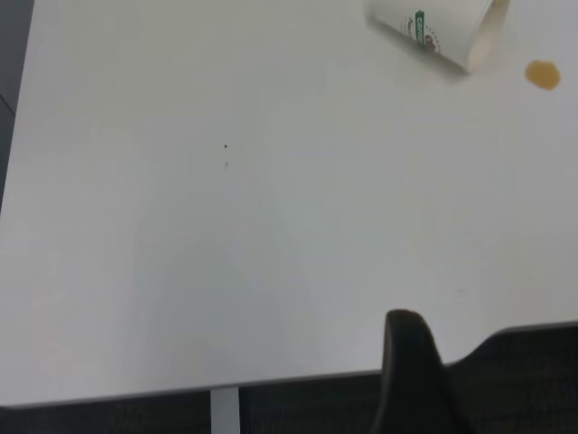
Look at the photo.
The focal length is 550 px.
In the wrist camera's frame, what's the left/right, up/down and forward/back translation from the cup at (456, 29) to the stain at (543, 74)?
Right 107 millimeters / down 31 millimeters / forward 50 millimeters
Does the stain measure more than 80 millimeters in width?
No
